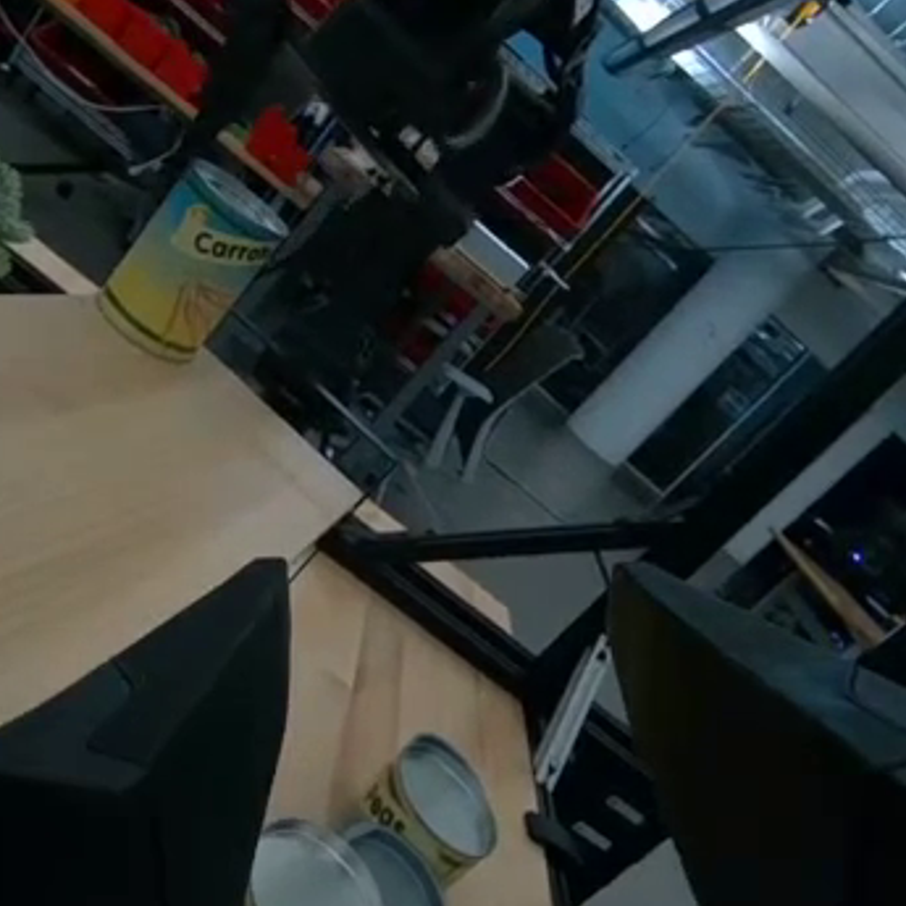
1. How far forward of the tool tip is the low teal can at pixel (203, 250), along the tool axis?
Approx. 38 centimetres.
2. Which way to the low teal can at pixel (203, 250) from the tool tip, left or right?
The low teal can at pixel (203, 250)? left.
